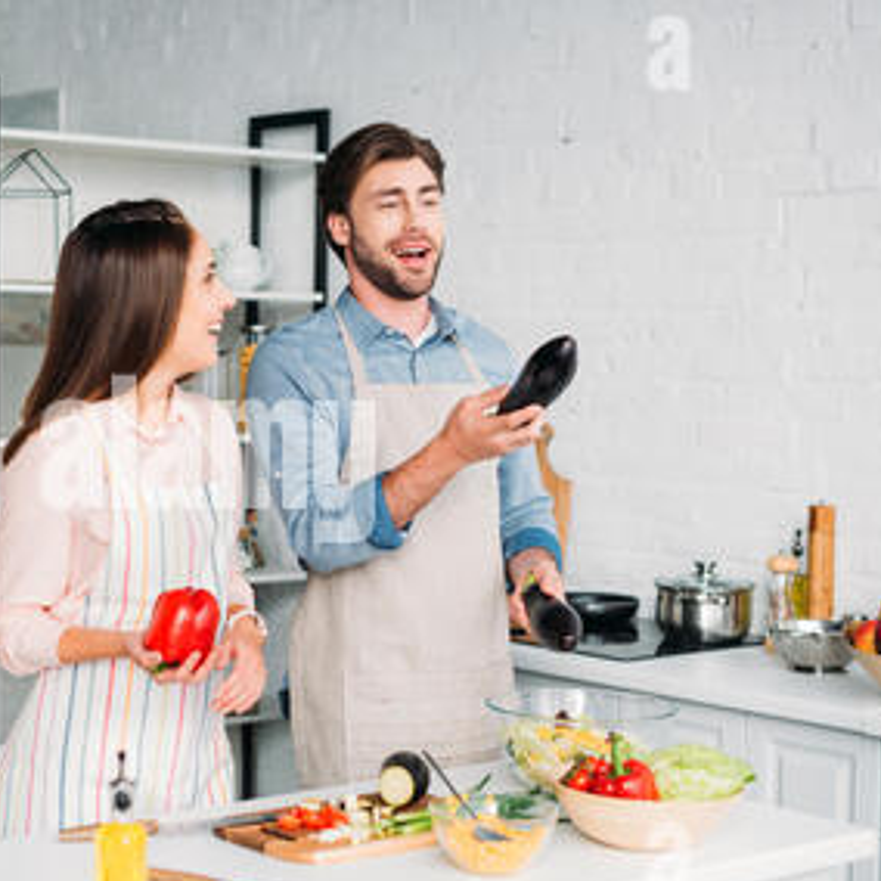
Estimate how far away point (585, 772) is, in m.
2.230
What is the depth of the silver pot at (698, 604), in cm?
380.3
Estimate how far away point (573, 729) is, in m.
2.357
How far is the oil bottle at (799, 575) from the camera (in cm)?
376.4
